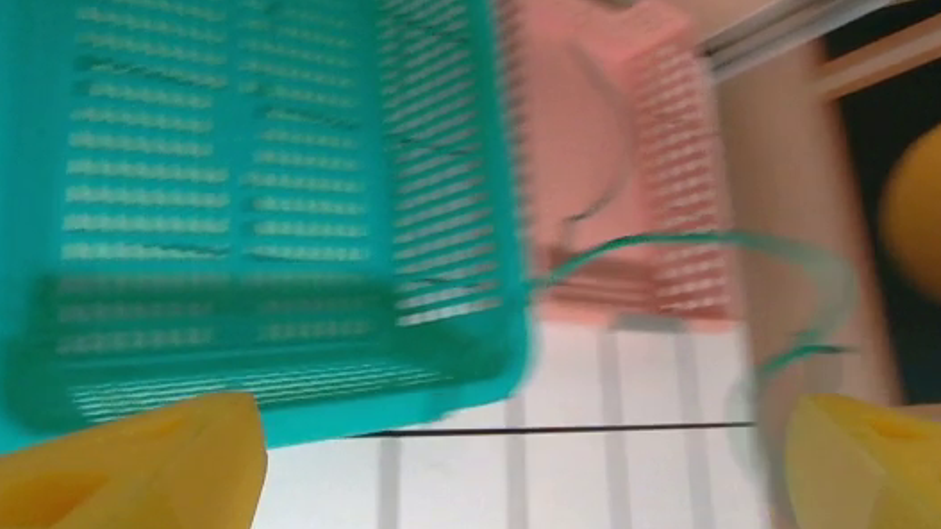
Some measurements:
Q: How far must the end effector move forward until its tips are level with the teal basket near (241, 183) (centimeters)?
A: 30.4
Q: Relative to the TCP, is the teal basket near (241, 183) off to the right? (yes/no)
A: No
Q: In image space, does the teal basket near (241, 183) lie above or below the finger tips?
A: Above
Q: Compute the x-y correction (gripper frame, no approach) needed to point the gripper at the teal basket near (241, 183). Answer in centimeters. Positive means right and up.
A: -16.6, -12.3
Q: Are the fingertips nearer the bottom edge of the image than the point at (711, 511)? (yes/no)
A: No
